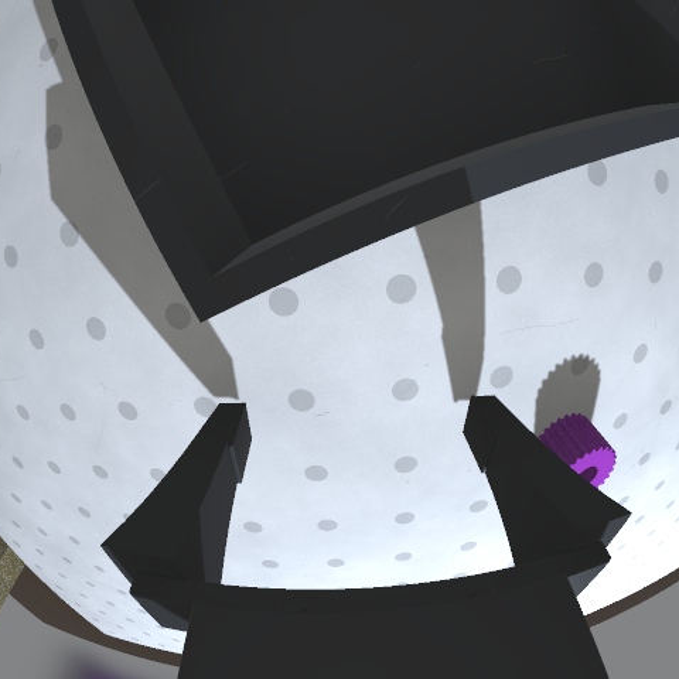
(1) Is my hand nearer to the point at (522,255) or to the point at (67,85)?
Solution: the point at (522,255)
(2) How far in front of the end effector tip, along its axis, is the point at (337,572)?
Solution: 0.6 centimetres
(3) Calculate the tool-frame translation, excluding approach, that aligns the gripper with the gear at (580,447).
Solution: right: 8.4 centimetres and down: 1.0 centimetres
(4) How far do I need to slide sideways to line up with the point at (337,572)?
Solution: left: 0.6 centimetres
